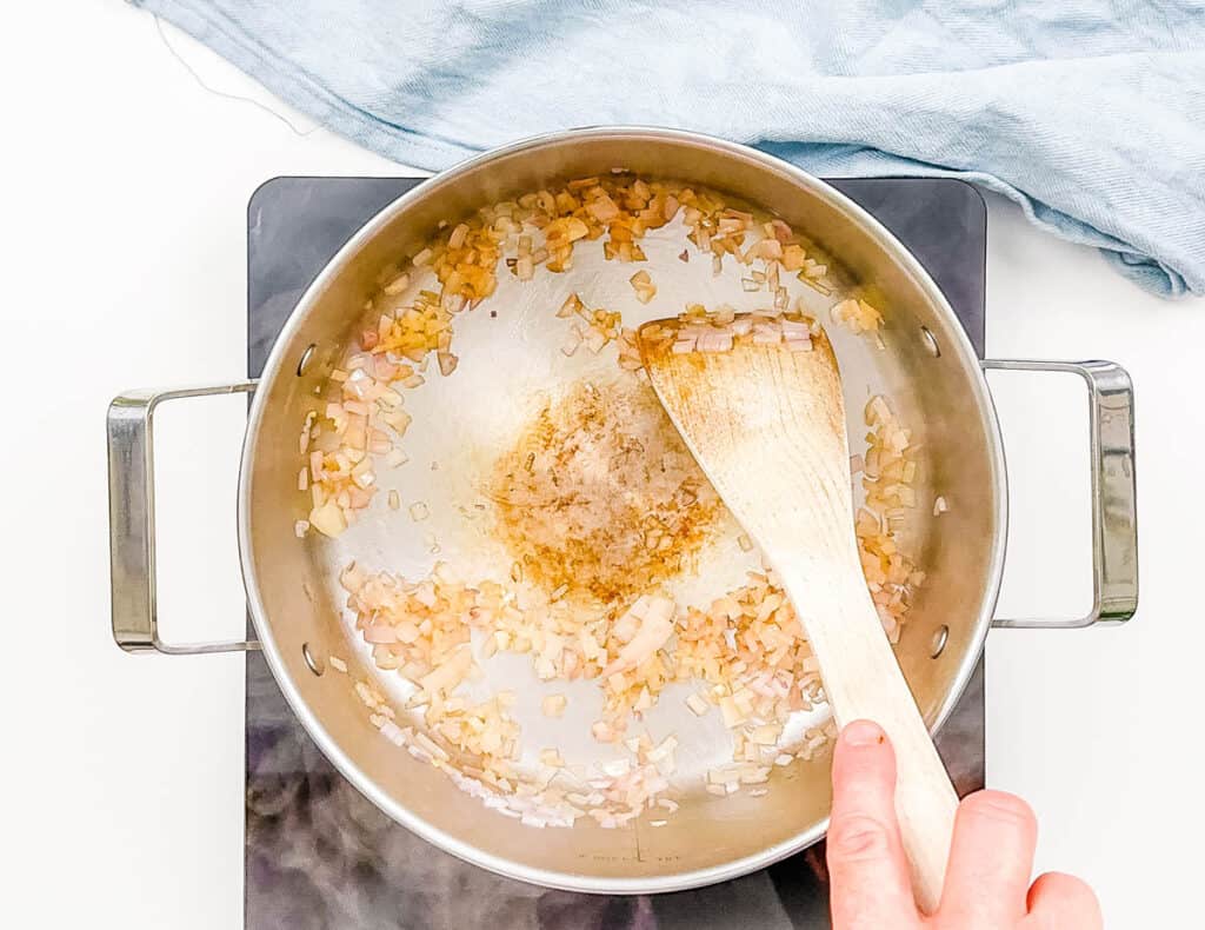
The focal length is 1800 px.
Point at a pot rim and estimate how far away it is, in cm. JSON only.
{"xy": [280, 360], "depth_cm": 60.5}
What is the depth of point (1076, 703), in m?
0.692
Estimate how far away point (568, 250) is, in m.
0.698
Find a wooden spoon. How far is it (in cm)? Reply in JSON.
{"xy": [807, 540], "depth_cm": 61.9}
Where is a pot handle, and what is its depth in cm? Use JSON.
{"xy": [141, 522], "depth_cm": 60.0}
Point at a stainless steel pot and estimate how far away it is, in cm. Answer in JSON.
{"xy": [904, 367], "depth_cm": 68.6}
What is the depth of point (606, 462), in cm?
69.1
